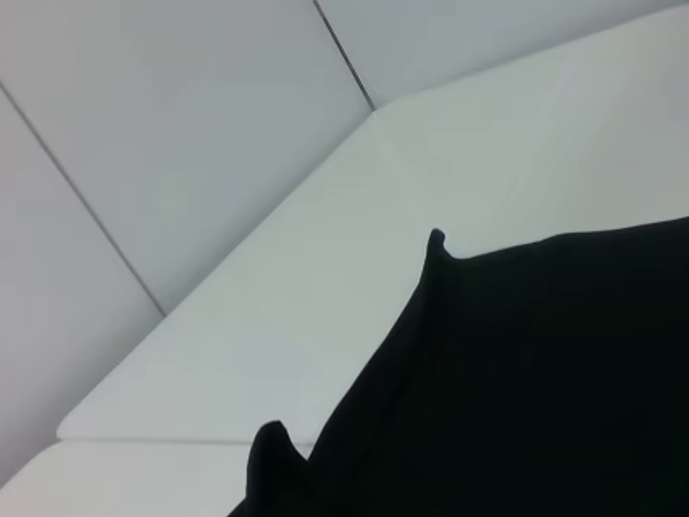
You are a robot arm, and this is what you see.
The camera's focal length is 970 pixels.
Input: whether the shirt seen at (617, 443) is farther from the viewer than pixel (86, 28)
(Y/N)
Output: N
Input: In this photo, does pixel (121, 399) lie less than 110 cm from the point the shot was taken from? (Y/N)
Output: Y
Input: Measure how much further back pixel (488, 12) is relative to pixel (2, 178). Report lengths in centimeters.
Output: 16.2
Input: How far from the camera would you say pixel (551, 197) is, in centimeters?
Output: 73.6
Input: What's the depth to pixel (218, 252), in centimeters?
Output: 105.1
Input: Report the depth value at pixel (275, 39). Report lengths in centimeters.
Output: 111.1
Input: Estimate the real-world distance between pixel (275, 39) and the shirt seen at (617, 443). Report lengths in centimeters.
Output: 76.0
